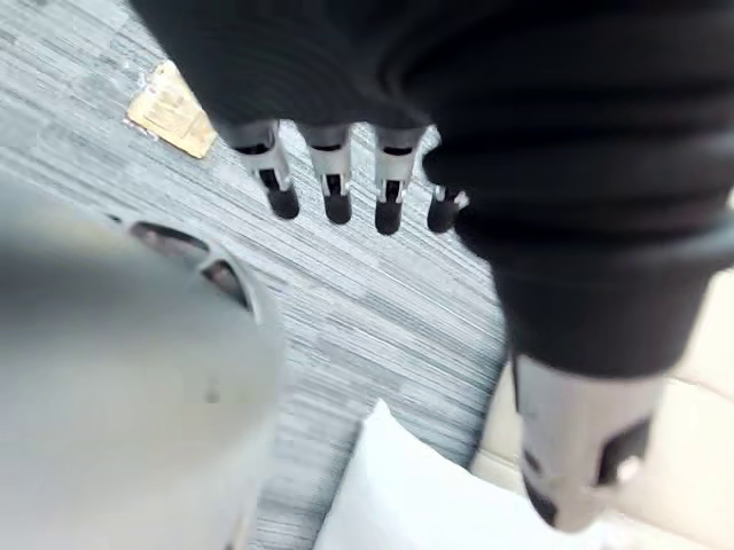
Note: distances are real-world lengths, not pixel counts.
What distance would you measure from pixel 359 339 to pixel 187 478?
0.470 meters

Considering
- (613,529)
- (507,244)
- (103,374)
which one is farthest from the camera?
(613,529)

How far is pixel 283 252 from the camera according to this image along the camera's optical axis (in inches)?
22.36

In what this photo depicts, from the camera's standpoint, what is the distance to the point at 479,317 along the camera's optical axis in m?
0.743

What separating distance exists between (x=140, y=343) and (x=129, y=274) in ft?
0.150

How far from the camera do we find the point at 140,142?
1.599 feet

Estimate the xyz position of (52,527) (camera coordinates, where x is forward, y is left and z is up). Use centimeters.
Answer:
(11.3, 10.8, -8.1)

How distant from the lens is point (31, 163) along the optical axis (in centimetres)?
43.6

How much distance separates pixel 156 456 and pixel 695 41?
19.4cm

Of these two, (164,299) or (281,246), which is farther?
(281,246)

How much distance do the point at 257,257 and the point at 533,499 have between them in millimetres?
519

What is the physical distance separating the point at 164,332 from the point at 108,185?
1.406ft

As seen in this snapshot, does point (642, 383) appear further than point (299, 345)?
No

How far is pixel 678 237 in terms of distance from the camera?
50mm

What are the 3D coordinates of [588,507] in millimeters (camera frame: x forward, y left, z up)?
(88, -54, -57)

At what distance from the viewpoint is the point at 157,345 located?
0.529 feet

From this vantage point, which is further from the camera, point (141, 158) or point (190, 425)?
point (141, 158)

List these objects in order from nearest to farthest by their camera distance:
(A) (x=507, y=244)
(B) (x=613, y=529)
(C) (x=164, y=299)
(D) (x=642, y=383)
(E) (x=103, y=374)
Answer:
(A) (x=507, y=244) < (D) (x=642, y=383) < (E) (x=103, y=374) < (C) (x=164, y=299) < (B) (x=613, y=529)

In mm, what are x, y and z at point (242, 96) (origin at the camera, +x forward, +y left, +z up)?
(75, 29, 41)

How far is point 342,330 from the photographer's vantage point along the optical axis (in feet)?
1.993

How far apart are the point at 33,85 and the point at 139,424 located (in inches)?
21.79

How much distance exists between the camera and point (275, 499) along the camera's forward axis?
54.6 centimetres

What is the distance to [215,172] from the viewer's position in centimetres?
52.8
